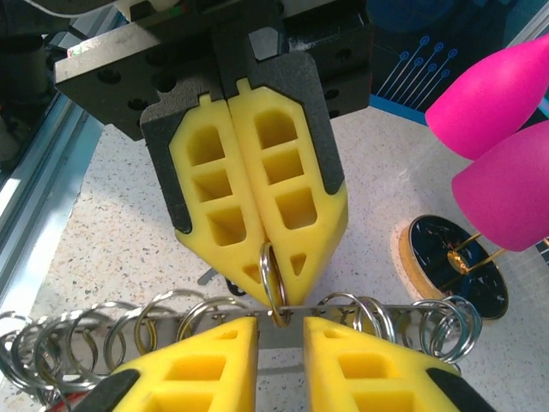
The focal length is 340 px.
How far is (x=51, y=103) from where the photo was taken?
0.347 meters

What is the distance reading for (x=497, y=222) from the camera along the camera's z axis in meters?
0.257

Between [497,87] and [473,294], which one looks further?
[473,294]

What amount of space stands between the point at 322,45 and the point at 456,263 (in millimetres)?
408

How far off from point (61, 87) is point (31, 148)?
27.5 cm

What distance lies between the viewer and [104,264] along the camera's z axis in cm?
27.8

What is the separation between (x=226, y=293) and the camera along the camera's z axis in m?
0.305

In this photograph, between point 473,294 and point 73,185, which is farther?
point 473,294

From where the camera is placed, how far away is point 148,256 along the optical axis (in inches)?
11.74

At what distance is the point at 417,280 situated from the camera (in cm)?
40.2

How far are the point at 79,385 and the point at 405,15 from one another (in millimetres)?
719

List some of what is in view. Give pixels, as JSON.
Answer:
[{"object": "band", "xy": [280, 339]}]

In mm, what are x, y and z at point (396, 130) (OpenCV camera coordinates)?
(236, -153, 654)

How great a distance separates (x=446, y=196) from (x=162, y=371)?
1.964 ft

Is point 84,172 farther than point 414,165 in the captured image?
No

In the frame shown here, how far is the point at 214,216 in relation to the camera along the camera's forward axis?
0.098 meters

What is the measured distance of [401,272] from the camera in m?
0.413

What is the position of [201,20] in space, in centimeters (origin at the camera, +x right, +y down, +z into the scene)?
(-2.2, -5.5, 9.7)
